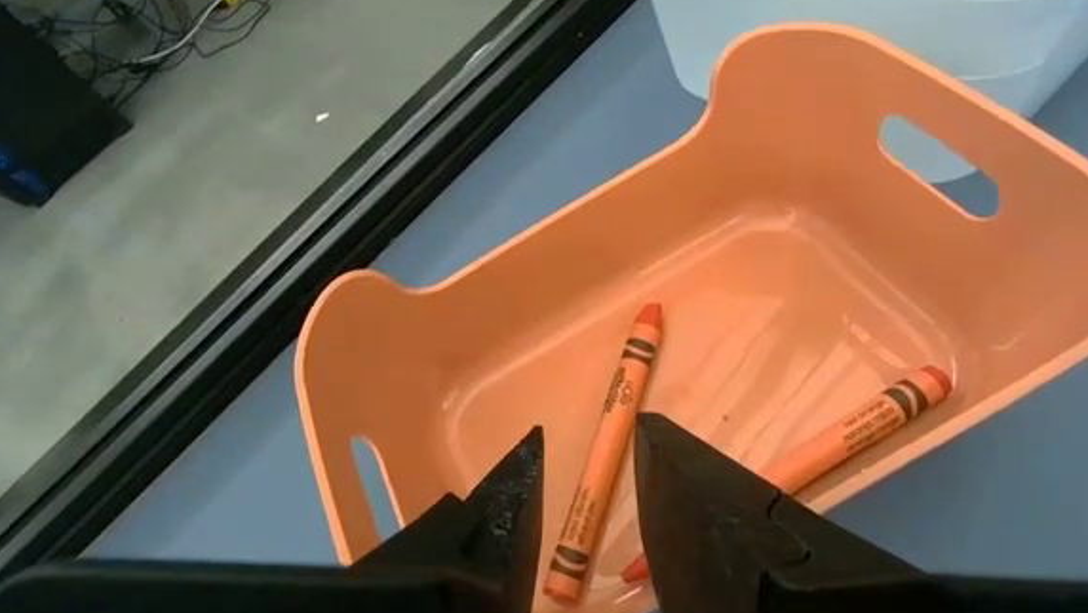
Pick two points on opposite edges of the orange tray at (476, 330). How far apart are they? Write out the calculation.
Actual size ≈ 15.7 cm
Opposite edges: (335, 544), (1031, 126)
Size in pixels = √((1031 − 335)² + (544 − 126)²) = 812 px
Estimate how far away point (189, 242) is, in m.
1.722
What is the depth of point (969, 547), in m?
0.136
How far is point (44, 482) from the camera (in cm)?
22.0
